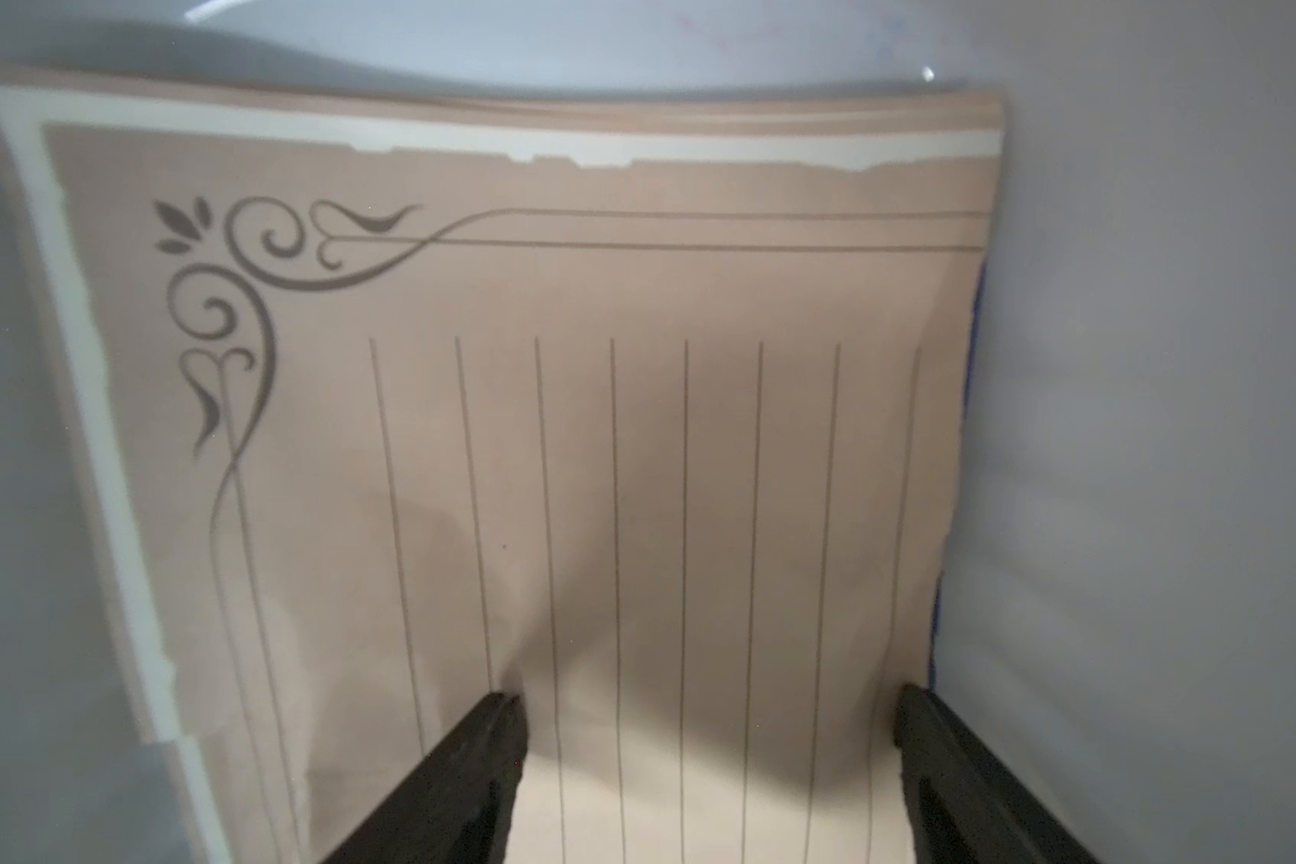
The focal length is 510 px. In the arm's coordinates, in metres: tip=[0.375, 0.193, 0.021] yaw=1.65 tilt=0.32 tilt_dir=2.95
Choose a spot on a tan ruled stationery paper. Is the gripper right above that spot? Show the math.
Tan ruled stationery paper: at (512, 384)
Spot straight below the gripper: (715, 713)
Error right in the picture ≈ -0.034 m
Error up in the picture ≈ 0.058 m
Picture right, in the arm's axes = (cos(yaw), sin(yaw)) = (cos(1.65), sin(1.65)) = (-0.079, 0.997)
Picture up, in the arm's axes = (-sin(yaw), cos(yaw)) = (-0.997, -0.079)
Move = error right × picture right + error up × picture up = -0.034 × (-0.079, 0.997) + 0.058 × (-0.997, -0.079) = (-0.055, -0.038) m
New position = tip + move = (0.375, 0.193) + (-0.055, -0.038) = (0.320, 0.155) m
Distance to move = √((-0.055)² + (-0.038)²) = 0.067 m
Lined up (within 0.02 m)? 0.067 ≥ 0.02, so no
